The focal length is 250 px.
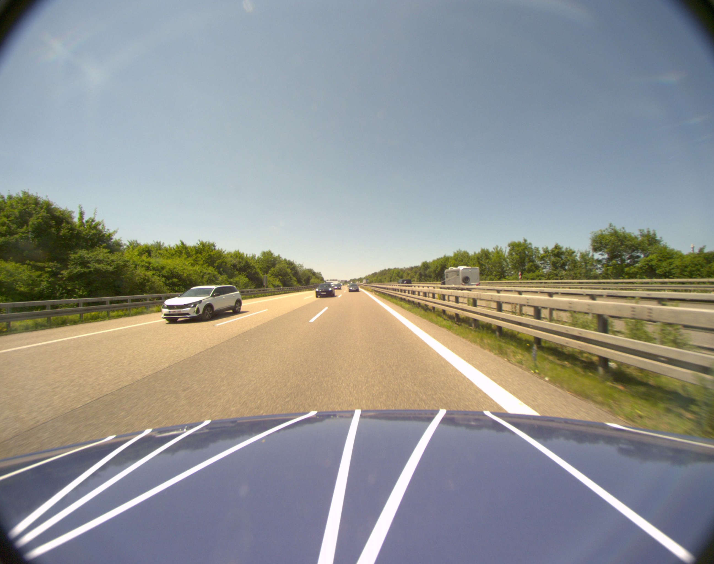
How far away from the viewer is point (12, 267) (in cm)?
1356

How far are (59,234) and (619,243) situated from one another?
43.8 metres

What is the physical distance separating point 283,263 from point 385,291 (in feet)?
117

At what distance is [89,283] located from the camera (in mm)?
16007

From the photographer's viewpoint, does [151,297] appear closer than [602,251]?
Yes

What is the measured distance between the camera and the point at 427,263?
7304cm

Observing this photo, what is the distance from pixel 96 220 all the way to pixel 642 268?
152 feet

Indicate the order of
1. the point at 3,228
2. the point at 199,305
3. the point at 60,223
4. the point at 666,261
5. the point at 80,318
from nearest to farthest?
1. the point at 199,305
2. the point at 80,318
3. the point at 3,228
4. the point at 60,223
5. the point at 666,261

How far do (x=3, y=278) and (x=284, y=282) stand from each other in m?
44.0

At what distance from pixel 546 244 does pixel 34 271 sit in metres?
47.5

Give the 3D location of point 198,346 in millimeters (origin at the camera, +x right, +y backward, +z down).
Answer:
(-4563, -7143, 1755)

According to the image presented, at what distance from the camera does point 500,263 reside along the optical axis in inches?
1708

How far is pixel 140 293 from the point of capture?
62.0 feet

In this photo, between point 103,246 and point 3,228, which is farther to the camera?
point 103,246

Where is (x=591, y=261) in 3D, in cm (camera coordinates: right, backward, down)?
(2513, -2703, -252)

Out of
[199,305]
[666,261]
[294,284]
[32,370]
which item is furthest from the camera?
[294,284]

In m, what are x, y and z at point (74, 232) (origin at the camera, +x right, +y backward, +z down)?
(-18.68, -16.50, -3.44)

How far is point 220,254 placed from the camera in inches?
1359

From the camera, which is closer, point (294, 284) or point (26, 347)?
point (26, 347)

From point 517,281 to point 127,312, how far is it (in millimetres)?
40828

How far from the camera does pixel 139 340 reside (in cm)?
824

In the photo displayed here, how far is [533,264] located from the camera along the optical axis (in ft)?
126

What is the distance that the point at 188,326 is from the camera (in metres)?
10.9
